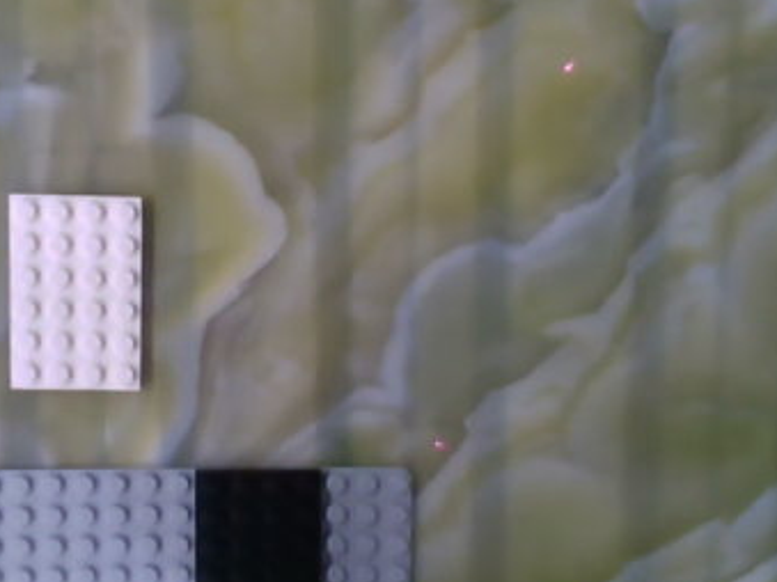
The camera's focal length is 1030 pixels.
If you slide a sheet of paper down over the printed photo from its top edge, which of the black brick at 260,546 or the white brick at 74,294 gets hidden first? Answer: The white brick.
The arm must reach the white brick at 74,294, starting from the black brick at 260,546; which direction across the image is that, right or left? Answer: Left.
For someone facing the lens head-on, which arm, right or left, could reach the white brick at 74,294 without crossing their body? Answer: Right.
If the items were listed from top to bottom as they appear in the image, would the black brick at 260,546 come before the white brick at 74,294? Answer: No.
